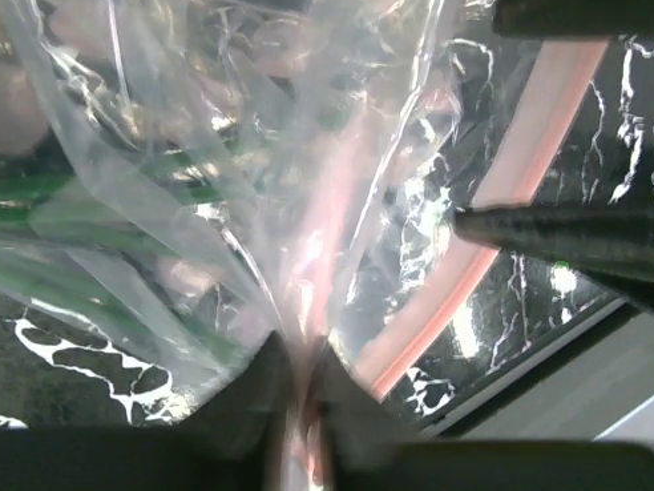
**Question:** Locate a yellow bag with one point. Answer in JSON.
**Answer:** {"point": null}

